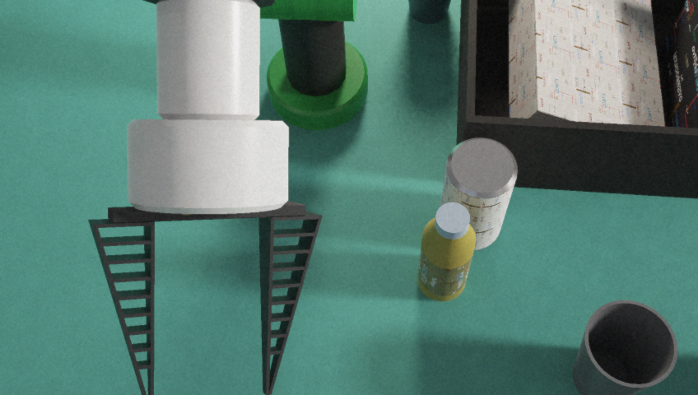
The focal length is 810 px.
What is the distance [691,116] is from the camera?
0.844 m

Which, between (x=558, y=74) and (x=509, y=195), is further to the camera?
(x=558, y=74)

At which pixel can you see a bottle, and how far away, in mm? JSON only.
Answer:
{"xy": [446, 253], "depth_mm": 726}

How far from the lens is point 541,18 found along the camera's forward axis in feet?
2.791

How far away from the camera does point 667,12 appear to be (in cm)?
97.8

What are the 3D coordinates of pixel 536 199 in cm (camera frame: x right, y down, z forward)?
(20.2, 0.2, 87.0)

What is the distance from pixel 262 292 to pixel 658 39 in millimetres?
711

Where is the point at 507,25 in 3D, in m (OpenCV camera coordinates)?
(0.192, -0.208, 0.981)

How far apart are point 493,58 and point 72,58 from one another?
1.661ft

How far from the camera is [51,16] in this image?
1.013 meters

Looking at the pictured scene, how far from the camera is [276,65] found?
0.922 m

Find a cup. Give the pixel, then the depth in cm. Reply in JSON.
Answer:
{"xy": [624, 350], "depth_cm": 76.3}

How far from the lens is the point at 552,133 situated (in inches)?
30.76

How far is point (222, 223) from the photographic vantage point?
867mm

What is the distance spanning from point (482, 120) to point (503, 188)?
76mm

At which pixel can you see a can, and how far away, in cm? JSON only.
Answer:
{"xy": [481, 184], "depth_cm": 74.1}

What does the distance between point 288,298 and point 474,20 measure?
1.599 ft

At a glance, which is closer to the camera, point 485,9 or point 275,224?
point 275,224

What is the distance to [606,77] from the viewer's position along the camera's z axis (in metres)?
0.846

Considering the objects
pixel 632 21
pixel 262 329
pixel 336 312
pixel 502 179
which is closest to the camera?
pixel 262 329
